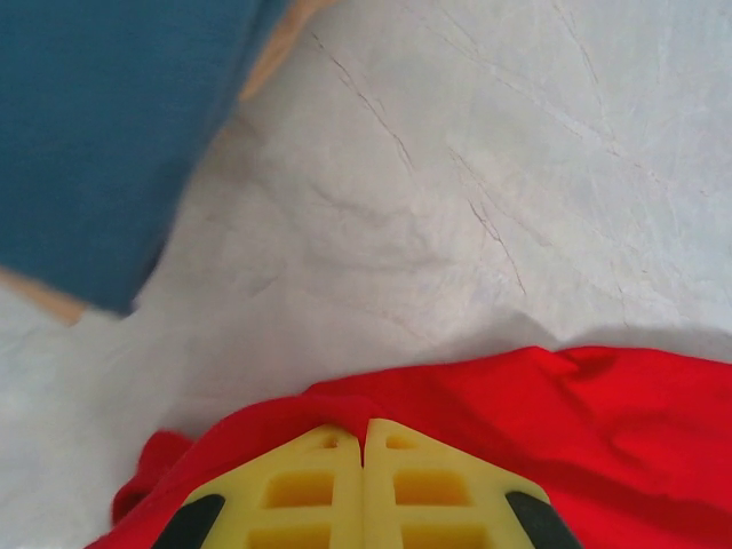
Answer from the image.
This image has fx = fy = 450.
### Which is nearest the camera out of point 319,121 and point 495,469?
point 495,469

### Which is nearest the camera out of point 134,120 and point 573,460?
point 134,120

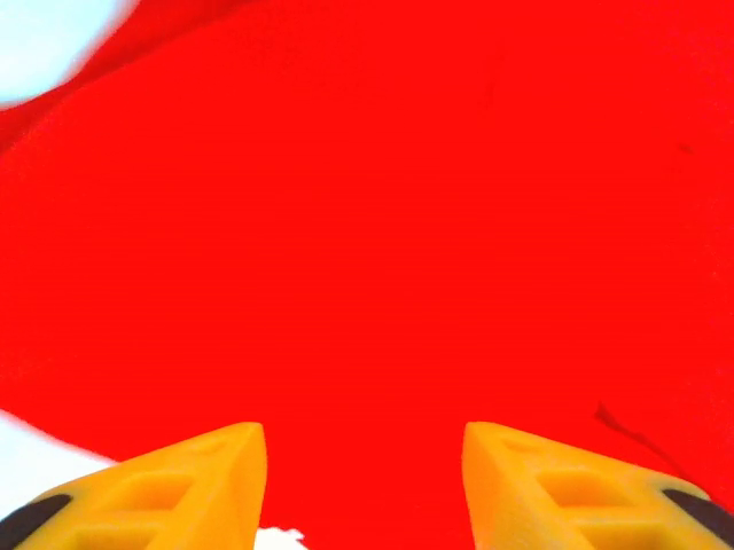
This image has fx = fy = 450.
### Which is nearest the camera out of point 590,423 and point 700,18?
point 700,18

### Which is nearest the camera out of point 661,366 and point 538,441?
point 538,441

